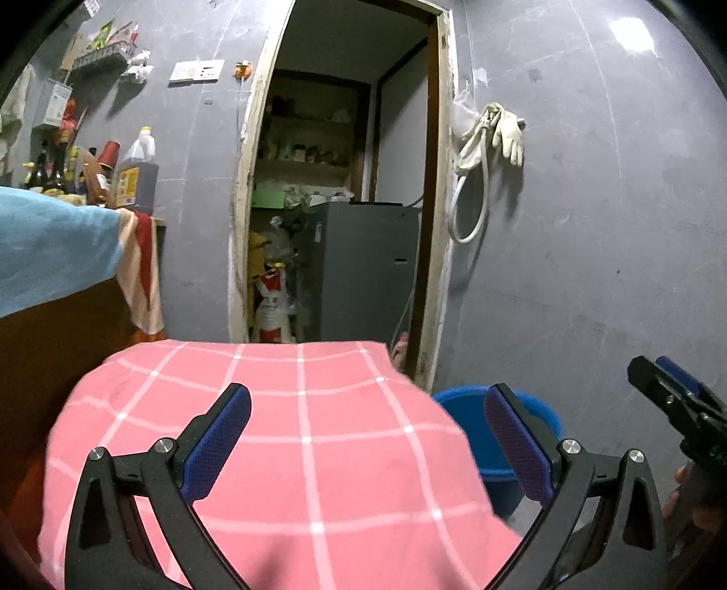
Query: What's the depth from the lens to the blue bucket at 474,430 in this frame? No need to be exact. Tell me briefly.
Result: Close to 21 inches.
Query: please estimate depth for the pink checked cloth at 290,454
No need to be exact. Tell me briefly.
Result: About 9 inches from the camera.
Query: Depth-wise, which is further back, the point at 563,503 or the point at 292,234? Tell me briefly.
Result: The farther one is the point at 292,234.
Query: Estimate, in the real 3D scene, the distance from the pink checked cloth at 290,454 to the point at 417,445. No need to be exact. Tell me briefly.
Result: approx 5 inches
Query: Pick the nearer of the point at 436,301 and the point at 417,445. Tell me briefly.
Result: That's the point at 417,445.
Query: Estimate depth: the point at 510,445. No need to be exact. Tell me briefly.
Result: Roughly 3 inches from the viewpoint.
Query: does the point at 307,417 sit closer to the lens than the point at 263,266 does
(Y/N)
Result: Y
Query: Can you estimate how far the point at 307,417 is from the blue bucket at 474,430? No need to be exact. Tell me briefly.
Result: That's roughly 16 inches.
